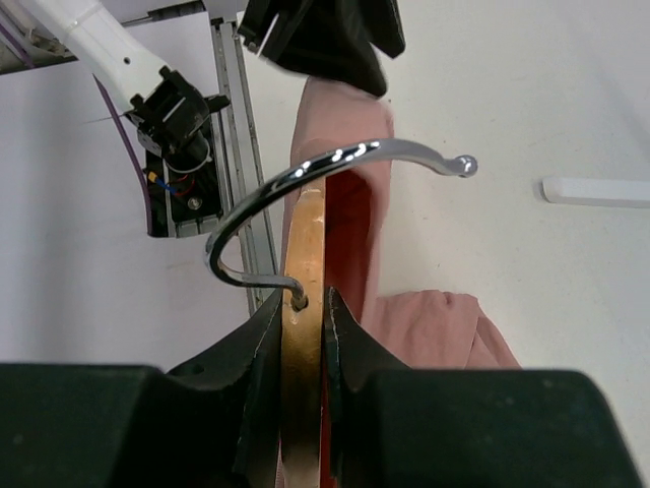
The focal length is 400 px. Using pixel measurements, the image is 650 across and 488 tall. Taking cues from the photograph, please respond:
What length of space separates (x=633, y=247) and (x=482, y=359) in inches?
10.07

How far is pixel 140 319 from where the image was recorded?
0.502 meters

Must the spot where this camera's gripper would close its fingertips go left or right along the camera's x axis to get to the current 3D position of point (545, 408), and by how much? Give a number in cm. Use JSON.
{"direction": "right", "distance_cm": 2.4}

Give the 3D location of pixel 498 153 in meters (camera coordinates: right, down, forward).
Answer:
(0.244, -0.137, 0.559)

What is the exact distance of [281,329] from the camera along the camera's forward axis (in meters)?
0.108

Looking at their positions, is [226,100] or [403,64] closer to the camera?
[226,100]

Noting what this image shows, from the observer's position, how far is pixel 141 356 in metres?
0.486

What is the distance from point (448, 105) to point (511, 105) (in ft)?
0.304

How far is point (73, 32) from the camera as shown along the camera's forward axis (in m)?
0.386

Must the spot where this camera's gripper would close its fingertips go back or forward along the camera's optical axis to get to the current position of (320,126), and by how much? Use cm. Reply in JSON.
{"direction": "forward", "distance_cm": 8.4}

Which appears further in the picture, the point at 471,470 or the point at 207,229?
the point at 207,229

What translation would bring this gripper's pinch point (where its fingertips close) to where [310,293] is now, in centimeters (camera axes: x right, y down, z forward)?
(0.2, -0.4, -3.8)

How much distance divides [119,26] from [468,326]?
1.637 ft

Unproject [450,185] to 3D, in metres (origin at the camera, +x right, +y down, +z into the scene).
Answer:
(0.172, -0.089, 0.545)

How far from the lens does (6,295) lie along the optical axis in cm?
52.7

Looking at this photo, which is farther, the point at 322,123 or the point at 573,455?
the point at 322,123

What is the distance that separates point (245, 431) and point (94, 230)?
1.907ft

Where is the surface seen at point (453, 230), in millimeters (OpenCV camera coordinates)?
(168, -26, 521)

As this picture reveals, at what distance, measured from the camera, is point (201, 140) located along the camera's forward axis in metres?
0.528

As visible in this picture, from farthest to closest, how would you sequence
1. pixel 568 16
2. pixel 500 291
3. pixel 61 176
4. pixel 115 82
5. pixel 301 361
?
pixel 568 16
pixel 61 176
pixel 500 291
pixel 115 82
pixel 301 361

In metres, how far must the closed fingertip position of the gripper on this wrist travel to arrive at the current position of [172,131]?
0.381

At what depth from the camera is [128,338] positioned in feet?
1.624

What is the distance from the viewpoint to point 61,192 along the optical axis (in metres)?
0.579

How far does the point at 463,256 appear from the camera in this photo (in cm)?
50.8

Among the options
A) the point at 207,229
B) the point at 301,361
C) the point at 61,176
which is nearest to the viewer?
the point at 301,361

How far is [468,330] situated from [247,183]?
0.354 m

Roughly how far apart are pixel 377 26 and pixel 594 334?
0.429 m
